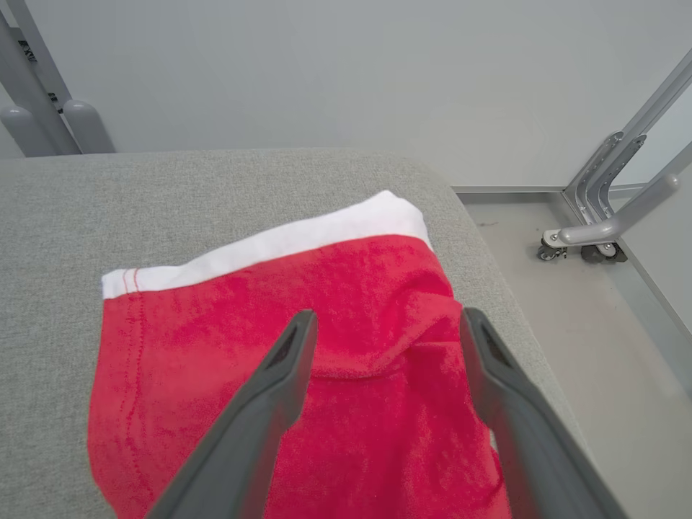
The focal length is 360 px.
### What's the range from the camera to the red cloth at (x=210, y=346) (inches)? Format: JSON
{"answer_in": 6.6}

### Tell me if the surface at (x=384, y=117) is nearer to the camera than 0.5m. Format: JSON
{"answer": false}

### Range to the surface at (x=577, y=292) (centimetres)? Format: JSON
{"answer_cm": 68.8}

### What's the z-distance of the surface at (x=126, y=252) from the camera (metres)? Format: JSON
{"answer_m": 0.244}

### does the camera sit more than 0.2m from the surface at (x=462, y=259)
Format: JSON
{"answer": true}

